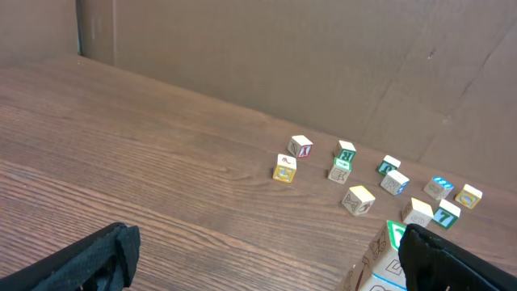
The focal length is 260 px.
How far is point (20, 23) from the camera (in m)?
0.525
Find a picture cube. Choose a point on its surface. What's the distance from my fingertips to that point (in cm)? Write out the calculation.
Where the fingertips would meet: at (256, 238), depth: about 9.5 cm
Picture cube: at (286, 162), depth: about 40.7 cm
Ahead = object depth - fingertip depth = 40.7 - 9.5 = 31.2 cm
Right of the fingertips: about 4.2 cm
Down from the fingertips: about -0.9 cm
Straight-line distance = sqrt(ahead^2 + right^2 + down^2) = sqrt(31.2^2 + 4.2^2 + (-0.9)^2) = 31.5 cm
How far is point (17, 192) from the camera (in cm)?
27.5
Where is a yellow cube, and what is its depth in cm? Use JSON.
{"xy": [469, 196], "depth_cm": 48.1}
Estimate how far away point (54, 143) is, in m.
0.353
